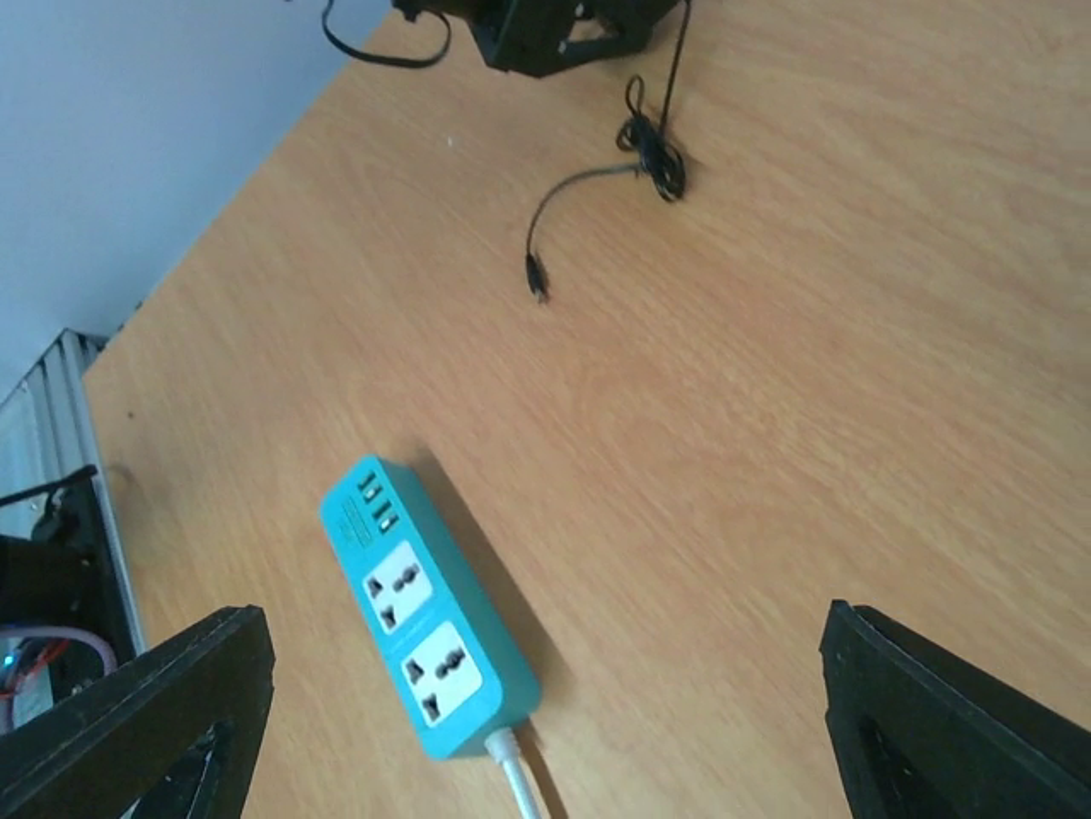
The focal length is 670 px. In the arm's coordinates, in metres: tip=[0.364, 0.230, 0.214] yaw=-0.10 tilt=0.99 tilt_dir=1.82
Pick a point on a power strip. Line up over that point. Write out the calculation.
Power strip: pixel (467, 686)
Spot straight below the gripper: (787, 695)
Gap right in the picture ≈ -0.128 m
Gap up in the picture ≈ 0.004 m
Picture right, in the arm's axes = (cos(yaw), sin(yaw)) = (cos(-0.10), sin(-0.10)) = (0.995, -0.100)
Picture up, in the arm's axes = (-sin(yaw), cos(yaw)) = (0.100, 0.995)
Move = gap right × picture right + gap up × picture up = -0.128 × (0.995, -0.100) + 0.004 × (0.100, 0.995) = (-0.127, 0.017) m
New position = tip + move = (0.364, 0.230) + (-0.127, 0.017) = (0.237, 0.247) m
Distance to move = √((-0.127)² + 0.017²) = 0.128 m
Lined up already (within 0.02 m)? 0.128 ≥ 0.02, so no
